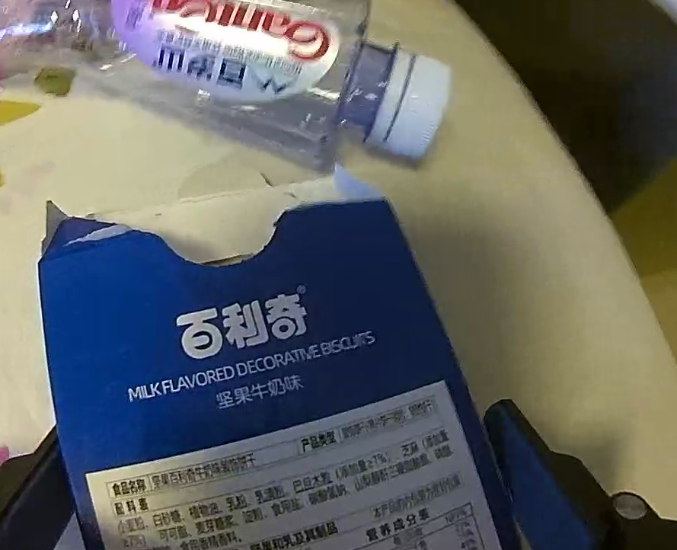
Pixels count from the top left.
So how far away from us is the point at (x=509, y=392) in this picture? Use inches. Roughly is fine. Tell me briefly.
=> From the lens, the point at (x=509, y=392) is about 5 in away.
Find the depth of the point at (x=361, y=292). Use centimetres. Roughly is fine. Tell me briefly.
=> The depth of the point at (x=361, y=292) is 11 cm.
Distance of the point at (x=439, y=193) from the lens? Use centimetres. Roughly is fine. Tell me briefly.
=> The point at (x=439, y=193) appears at a camera distance of 16 cm.
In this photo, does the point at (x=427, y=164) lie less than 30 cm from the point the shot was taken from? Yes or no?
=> Yes.
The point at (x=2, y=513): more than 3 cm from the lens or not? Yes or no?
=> Yes.
